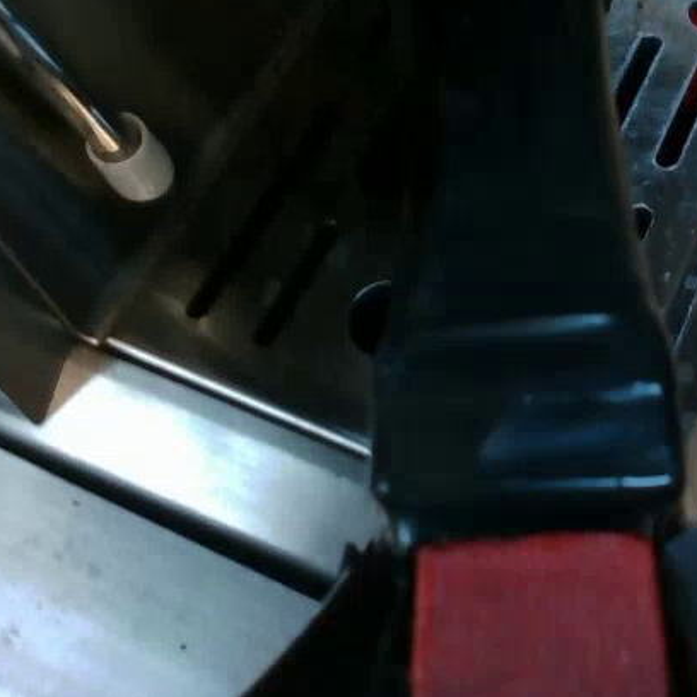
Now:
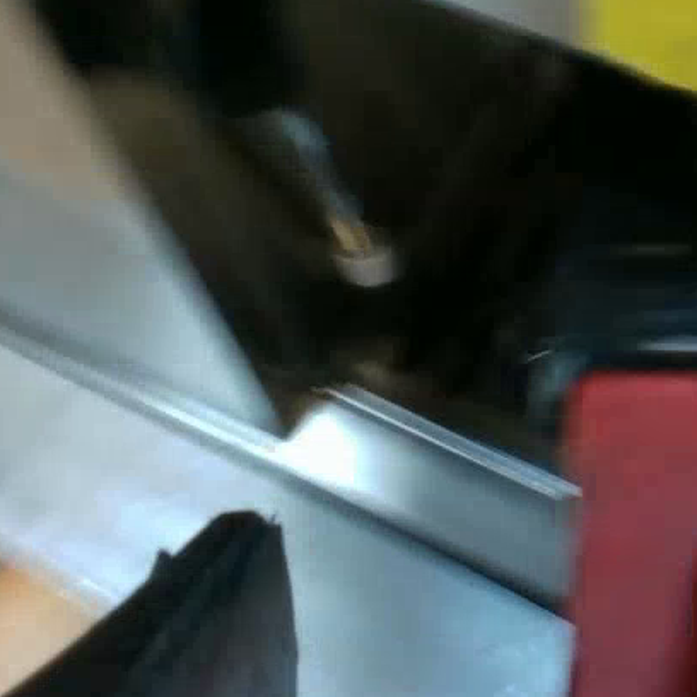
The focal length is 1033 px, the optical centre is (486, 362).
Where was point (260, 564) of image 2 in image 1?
on the gripper
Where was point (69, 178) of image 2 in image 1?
out of view
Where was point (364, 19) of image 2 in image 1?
out of view
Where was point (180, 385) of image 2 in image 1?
out of view
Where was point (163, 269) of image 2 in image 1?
out of view
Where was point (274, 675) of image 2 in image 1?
on the gripper
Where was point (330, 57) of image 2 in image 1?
out of view
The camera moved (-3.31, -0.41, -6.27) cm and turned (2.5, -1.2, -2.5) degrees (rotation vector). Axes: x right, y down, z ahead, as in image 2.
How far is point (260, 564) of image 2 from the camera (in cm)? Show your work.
Same point in image 1: it moves with the camera, so can't triangulate
Depth by eye: about 11.3 cm
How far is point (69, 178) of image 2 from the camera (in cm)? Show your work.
Same point in image 1: out of view, so can't triangulate
Depth by eye: about 20.8 cm
